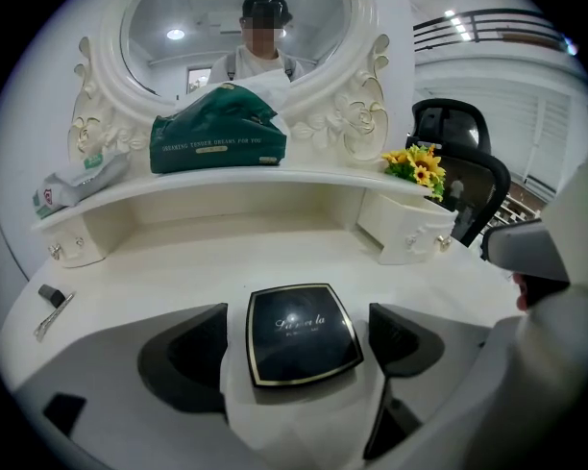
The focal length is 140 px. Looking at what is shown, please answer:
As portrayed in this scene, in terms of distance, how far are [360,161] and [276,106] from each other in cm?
20.7

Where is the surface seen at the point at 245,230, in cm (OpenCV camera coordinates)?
(-7.2, -0.7, 21.2)

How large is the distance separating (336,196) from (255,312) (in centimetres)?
22.2

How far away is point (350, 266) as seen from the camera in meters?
0.160

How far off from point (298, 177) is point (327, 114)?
6.92 inches

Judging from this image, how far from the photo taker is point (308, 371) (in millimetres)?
73

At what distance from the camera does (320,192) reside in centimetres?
28.3

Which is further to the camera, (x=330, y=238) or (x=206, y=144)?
(x=330, y=238)

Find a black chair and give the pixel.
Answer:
(459,163)

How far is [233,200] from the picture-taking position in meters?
0.244

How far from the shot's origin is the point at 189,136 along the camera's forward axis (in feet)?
0.364

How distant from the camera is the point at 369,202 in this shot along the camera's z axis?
0.190 m

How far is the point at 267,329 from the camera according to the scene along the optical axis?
3.05 inches

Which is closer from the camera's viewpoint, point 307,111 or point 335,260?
point 335,260

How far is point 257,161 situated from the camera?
0.153 metres

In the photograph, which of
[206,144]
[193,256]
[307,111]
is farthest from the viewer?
[307,111]

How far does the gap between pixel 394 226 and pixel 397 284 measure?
6.6 centimetres

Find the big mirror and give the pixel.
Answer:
(181, 67)

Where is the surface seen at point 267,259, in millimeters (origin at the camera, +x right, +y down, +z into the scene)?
(-30, 28, 163)

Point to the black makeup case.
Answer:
[302, 335]

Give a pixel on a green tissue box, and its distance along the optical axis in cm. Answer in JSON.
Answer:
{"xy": [213, 141], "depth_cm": 12.3}
